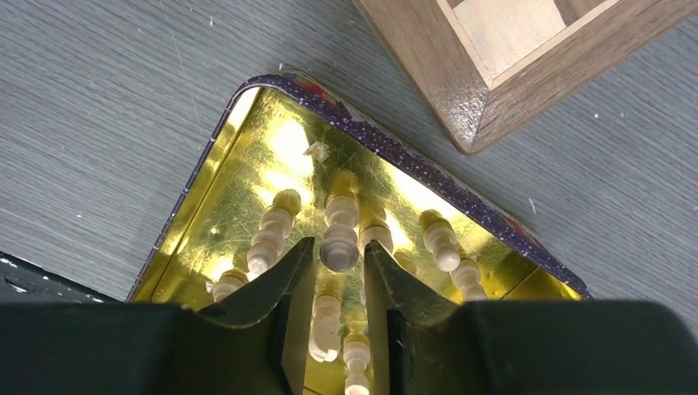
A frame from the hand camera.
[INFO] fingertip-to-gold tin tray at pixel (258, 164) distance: 6.1 cm
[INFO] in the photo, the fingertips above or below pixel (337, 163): below
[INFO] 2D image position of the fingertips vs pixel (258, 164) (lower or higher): lower
